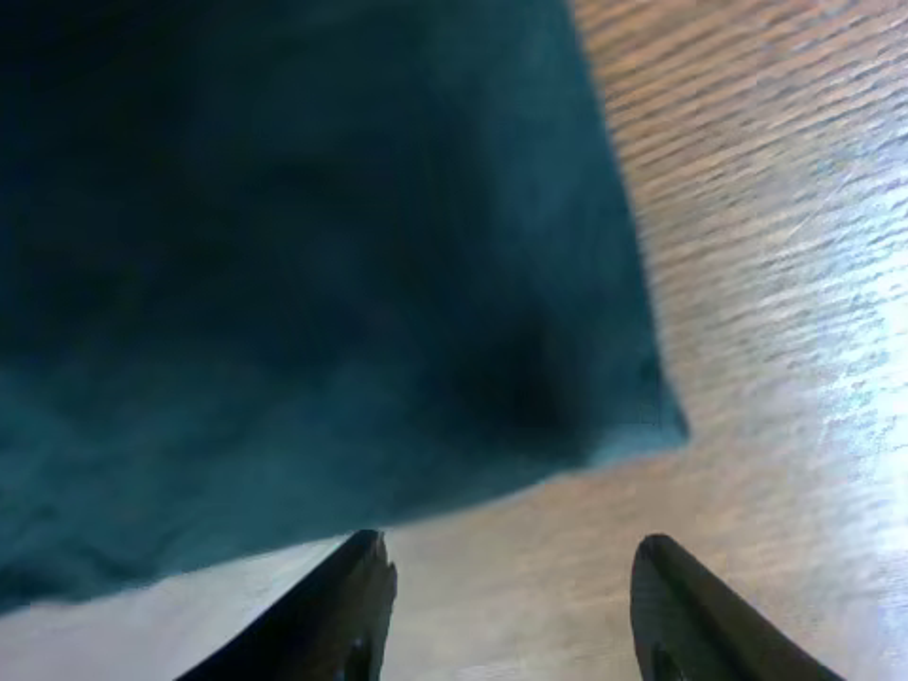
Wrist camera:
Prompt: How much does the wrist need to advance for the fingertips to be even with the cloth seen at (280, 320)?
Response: About 0.042 metres

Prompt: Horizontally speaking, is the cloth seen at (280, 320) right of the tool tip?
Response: No

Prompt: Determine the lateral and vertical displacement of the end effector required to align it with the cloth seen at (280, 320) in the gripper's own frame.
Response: Left: 0.046 metres; up: 0.023 metres

